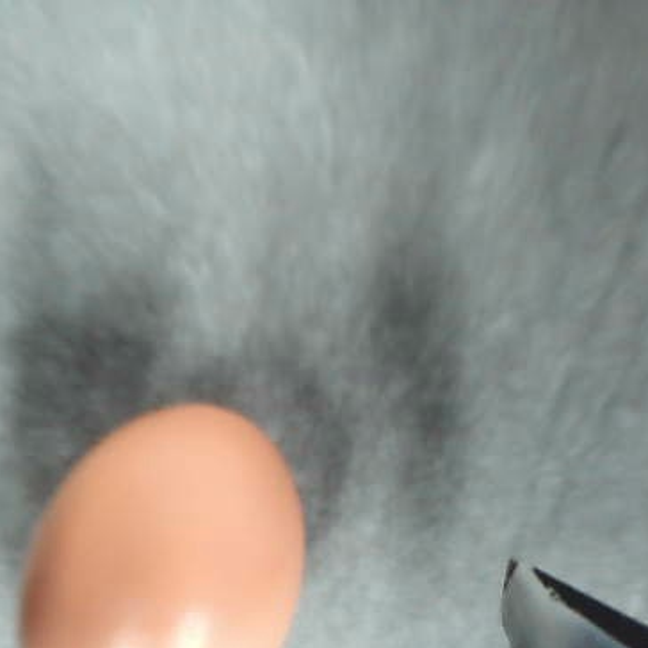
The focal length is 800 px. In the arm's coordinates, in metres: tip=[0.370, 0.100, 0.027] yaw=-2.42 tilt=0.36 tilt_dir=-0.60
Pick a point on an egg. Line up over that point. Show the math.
Egg: at (164, 581)
Going straight down, the gripper lands at: (227, 579)
Error right in the image ≈ -0.007 m
Error up in the image ≈ 0.002 m
Image right, in the arm's axes = (cos(yaw), sin(yaw)) = (cos(-2.42), sin(-2.42)) = (-0.751, -0.661)
Image up, in the arm's axes = (-sin(yaw), cos(yaw)) = (0.661, -0.751)
Move = error right * image right + error up * image up = -0.007 * (-0.751, -0.661) + 0.002 * (0.661, -0.751) = (0.007, 0.003) m
Target = tip + move = (0.370, 0.100) + (0.007, 0.003) = (0.377, 0.103) m
Distance to move = sqrt(0.007^2 + 0.003^2) = 0.008 m
Already lined up (within 0.02 m)? 0.008 < 0.02, so yes
